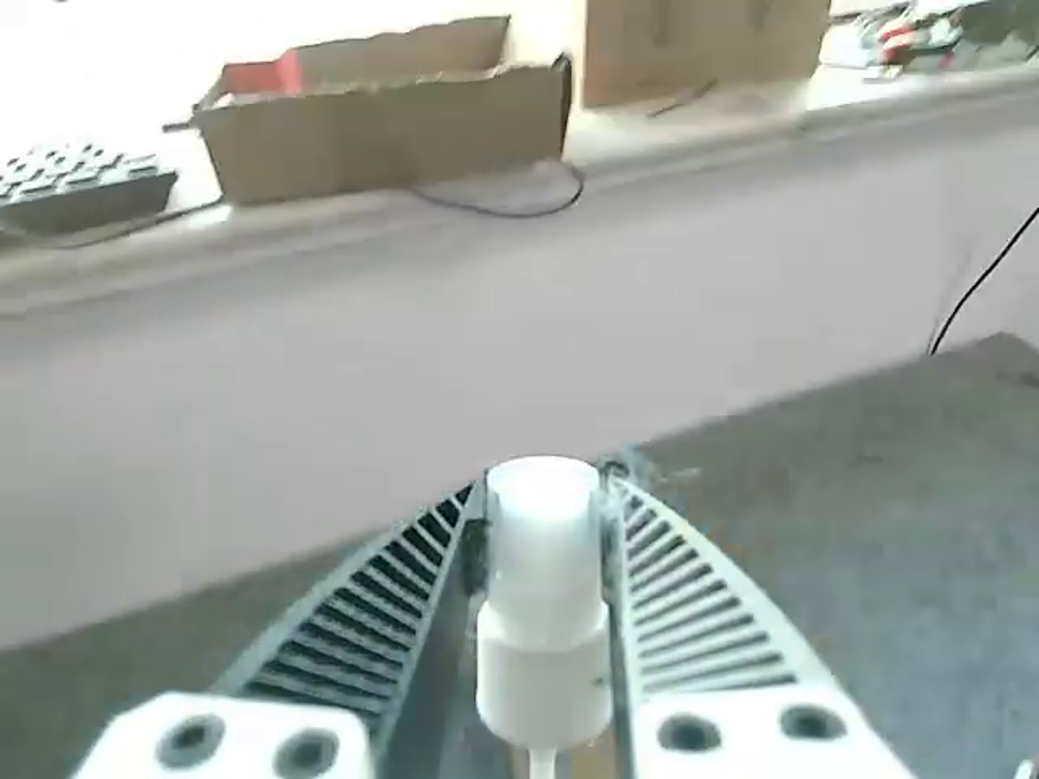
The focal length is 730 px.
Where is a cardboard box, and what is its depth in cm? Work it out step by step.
Pixel: (427, 104)
Edges: (205, 140), (568, 81)
Span in pixels = √((568 - 205)² + (140 - 81)²) = 368 px
True span ≈ 18.4 cm
Distance from the camera = focal length × true span / span in pixels = 730 × 18.4 / 368 = 36.5 cm
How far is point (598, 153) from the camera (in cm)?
45.5
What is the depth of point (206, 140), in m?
0.363
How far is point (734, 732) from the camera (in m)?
0.073
